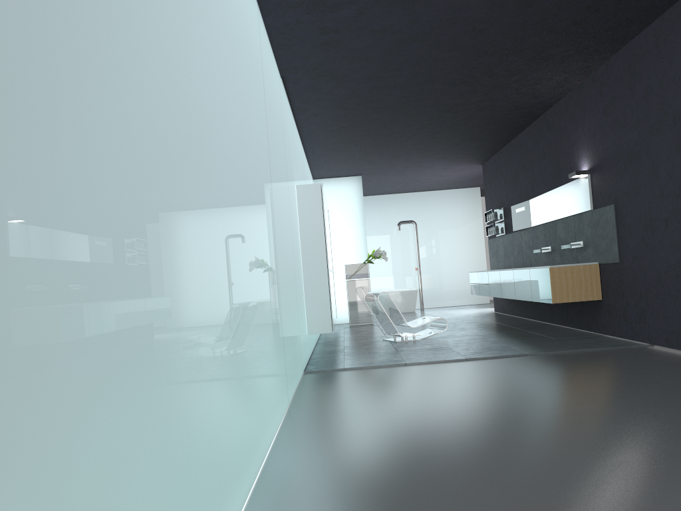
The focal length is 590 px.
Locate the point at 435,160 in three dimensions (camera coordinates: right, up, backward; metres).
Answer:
(2.26, 2.57, -14.06)

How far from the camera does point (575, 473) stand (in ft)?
10.4

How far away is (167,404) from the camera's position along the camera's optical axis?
1.93 m

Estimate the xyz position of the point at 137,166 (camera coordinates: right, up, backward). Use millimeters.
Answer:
(-626, 313, -1816)

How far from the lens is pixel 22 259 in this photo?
112 cm

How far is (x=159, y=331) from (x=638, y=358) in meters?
6.13

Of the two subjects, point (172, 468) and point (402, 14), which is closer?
point (172, 468)

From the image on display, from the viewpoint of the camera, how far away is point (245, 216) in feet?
12.6

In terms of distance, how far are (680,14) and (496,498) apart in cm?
582

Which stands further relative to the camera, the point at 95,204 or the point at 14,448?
the point at 95,204

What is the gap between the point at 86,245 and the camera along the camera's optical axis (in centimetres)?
141

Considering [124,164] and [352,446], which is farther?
[352,446]

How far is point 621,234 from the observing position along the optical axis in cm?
795

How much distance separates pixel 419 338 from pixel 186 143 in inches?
320

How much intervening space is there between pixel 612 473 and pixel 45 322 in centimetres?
297

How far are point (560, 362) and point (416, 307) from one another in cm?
1220

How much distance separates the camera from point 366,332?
12.3 meters

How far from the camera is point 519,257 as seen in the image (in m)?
12.5

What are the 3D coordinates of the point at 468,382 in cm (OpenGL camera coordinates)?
(130, -116, -599)

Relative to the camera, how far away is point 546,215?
10665mm

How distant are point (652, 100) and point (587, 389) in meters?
3.80

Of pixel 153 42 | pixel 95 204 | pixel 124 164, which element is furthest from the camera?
pixel 153 42

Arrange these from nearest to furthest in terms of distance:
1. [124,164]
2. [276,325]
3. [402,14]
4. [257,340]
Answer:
1. [124,164]
2. [257,340]
3. [276,325]
4. [402,14]
